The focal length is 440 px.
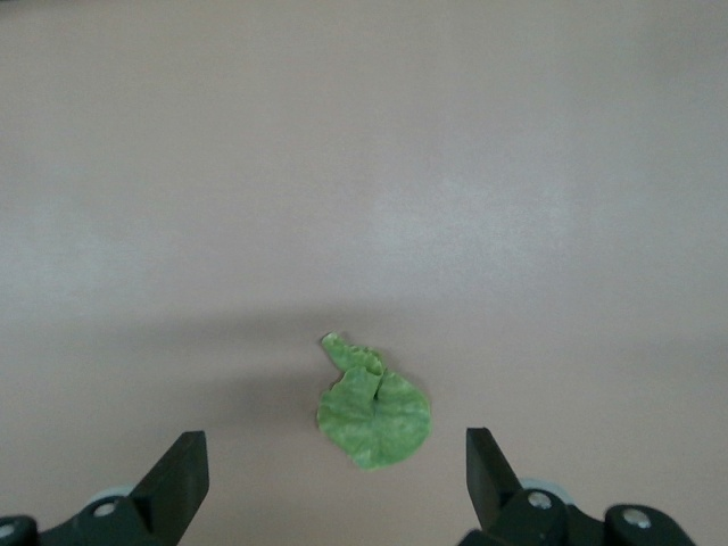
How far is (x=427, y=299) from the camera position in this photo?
447 mm

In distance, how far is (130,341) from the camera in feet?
1.504

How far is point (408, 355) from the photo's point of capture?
0.449 m

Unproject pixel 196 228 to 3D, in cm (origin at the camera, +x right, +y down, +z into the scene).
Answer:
(-17.6, -4.8, 45.3)

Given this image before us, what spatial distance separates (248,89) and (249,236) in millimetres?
150

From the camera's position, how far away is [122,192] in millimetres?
455

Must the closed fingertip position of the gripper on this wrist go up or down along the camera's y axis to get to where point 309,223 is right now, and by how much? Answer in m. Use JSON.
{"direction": "up", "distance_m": 0.112}

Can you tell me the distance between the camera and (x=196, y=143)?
1.480ft

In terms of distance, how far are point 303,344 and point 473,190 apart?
0.764 ft

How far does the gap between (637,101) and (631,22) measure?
79 millimetres

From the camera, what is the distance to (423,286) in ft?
1.465

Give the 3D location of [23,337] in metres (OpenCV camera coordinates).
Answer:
(-0.364, 0.066, 0.462)

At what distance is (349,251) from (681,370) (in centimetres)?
35.5

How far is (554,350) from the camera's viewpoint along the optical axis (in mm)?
443

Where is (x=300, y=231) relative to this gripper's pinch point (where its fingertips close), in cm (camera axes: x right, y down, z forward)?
(-5.6, -10.4, 28.6)

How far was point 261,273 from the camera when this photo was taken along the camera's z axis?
452 mm

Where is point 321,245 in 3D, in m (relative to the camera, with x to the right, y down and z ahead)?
(-0.046, -0.030, 0.449)

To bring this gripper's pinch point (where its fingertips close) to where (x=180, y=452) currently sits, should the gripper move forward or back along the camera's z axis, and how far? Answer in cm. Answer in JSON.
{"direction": "back", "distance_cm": 3.3}

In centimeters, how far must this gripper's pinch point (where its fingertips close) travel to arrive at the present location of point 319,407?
30.1

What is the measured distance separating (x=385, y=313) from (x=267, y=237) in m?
0.143

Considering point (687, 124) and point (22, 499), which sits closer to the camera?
point (687, 124)

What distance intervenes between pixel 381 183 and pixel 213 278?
0.198m

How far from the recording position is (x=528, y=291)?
44.3cm
